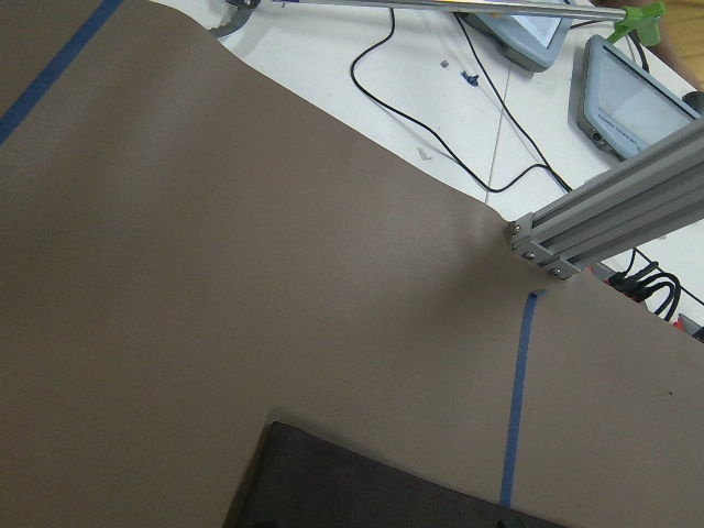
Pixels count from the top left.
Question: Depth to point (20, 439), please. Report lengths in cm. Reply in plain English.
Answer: I'd estimate 25.1 cm.

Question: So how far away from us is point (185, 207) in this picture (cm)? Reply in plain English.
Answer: Depth: 33.3 cm.

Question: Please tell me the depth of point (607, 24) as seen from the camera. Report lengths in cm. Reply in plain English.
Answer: It's roughly 94.2 cm from the lens.

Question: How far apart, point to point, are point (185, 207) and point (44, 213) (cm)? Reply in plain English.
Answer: 7.9 cm or so.

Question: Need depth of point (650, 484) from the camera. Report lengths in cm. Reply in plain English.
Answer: Estimated at 44.0 cm.

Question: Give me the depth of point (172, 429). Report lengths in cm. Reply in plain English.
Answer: Maybe 28.4 cm.

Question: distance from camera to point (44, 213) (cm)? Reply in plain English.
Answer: Its depth is about 29.3 cm.

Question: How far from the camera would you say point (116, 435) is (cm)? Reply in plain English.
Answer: The camera is 27.1 cm from point (116, 435).

